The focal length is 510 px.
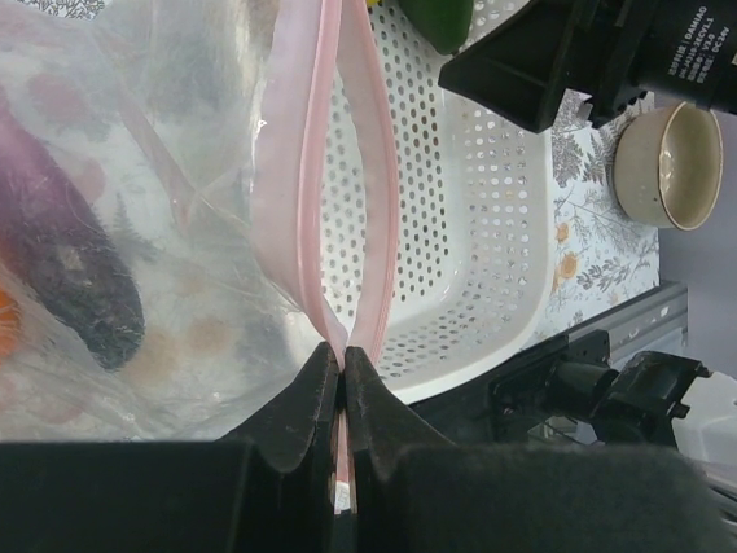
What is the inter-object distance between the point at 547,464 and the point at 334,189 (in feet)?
1.197

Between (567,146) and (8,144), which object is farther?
(567,146)

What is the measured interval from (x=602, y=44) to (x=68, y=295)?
12.33 inches

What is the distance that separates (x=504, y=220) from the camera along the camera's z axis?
429 mm

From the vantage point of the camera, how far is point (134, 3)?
300mm

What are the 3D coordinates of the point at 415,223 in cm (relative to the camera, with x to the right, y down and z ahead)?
(3.9, -4.5, 43.7)

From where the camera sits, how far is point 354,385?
0.351 feet

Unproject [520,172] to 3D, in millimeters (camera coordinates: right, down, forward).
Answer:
(120, -82, 412)

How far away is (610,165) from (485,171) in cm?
24.6

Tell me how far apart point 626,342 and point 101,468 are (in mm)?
716

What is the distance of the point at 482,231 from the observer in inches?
17.66

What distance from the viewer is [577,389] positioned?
51.4 cm

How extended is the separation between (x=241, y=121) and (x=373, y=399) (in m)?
0.271

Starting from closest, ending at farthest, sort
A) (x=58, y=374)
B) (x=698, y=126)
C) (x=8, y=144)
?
1. (x=8, y=144)
2. (x=58, y=374)
3. (x=698, y=126)

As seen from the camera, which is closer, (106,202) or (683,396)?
(106,202)

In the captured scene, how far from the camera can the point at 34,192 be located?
0.268 metres

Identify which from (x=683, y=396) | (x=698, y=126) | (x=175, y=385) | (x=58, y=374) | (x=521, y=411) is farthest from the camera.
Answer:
(x=698, y=126)

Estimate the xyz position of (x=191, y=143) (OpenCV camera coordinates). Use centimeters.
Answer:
(-11.0, -8.3, 31.3)

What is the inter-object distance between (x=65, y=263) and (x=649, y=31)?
0.326m

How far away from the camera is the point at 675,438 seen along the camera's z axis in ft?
1.390

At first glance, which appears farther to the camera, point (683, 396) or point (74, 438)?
point (683, 396)

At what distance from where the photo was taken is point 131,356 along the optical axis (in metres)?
0.305

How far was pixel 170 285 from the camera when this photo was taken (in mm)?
315
